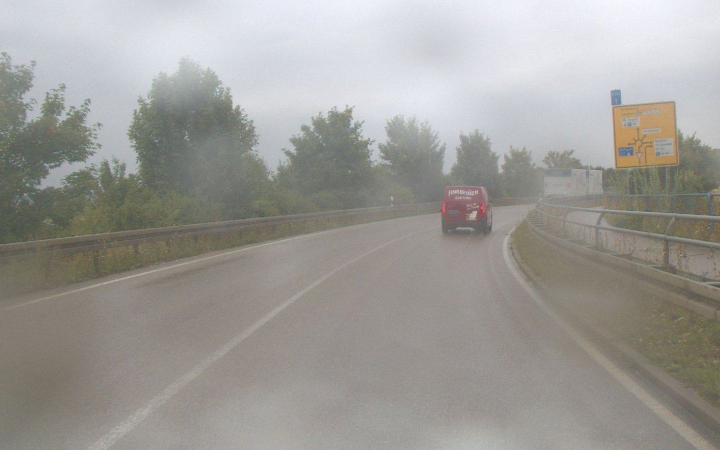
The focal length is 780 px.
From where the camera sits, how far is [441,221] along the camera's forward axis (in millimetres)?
31468

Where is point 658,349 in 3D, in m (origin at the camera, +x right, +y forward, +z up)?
(2.73, 7.10, -1.08)

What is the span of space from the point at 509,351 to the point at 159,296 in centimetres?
630

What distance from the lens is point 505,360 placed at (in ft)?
24.2

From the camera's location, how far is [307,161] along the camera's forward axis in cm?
5057

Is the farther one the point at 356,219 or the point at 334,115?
the point at 334,115

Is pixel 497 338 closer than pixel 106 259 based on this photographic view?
Yes

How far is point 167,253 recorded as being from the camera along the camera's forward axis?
19.9 m

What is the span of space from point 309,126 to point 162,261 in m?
34.7

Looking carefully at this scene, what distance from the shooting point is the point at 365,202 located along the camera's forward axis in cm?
4942

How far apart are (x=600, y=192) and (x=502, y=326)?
4130 centimetres

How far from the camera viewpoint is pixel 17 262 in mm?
12009

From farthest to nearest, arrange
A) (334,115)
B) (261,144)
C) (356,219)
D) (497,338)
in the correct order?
(334,115), (356,219), (261,144), (497,338)

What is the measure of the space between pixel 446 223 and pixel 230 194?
8713 millimetres

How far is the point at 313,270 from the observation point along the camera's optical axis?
16294 millimetres

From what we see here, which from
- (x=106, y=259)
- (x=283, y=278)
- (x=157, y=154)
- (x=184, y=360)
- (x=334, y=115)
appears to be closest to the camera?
(x=184, y=360)

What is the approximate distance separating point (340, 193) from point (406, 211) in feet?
18.5

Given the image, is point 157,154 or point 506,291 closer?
point 506,291

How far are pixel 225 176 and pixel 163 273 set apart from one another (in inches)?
617

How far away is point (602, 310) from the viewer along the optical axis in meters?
9.47

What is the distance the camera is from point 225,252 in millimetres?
21479

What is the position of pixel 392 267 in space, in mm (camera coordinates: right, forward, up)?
(710, 17172, -886)

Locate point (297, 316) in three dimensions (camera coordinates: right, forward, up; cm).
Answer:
(-80, 1016, -111)
